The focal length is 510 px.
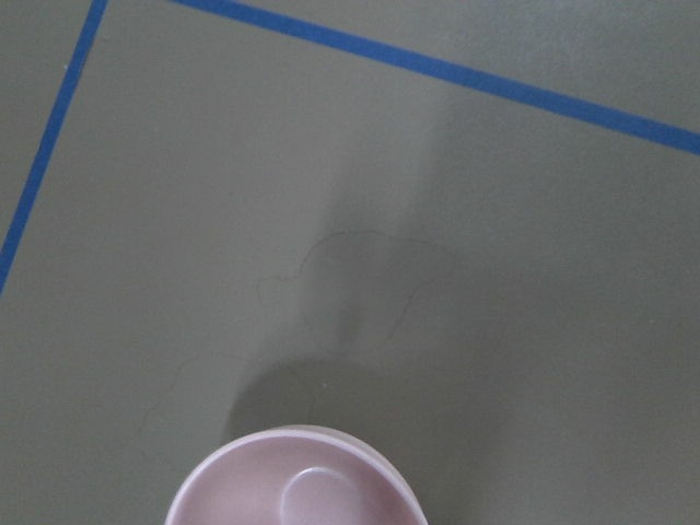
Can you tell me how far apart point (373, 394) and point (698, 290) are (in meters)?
0.167

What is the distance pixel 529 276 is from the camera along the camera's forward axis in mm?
256

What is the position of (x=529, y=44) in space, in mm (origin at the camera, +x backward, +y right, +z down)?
(-260, 93, -112)

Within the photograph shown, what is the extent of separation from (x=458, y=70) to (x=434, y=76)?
1.3 centimetres

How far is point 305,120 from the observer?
0.913 feet

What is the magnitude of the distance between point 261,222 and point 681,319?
0.218m

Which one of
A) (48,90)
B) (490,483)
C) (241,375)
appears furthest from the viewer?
(48,90)

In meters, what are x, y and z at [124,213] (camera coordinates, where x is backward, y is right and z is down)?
(-0.295, -0.130, -0.028)

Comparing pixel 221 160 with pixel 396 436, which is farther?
pixel 221 160

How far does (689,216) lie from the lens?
24.5 centimetres

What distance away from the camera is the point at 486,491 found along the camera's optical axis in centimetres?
25.6

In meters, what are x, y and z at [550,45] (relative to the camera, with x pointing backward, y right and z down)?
(-0.258, 0.103, -0.111)

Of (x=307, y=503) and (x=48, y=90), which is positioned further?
(x=48, y=90)

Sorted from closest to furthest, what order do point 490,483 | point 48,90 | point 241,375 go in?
point 490,483 → point 241,375 → point 48,90

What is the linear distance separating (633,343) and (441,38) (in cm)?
18.3

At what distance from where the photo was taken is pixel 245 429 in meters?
0.278

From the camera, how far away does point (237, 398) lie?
27.9 cm

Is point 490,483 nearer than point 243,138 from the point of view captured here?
Yes

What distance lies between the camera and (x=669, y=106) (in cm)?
24.8

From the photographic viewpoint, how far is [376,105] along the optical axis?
0.893ft

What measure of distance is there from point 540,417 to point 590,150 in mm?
136

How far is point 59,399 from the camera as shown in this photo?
29.7cm

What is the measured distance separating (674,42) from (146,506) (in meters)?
0.372
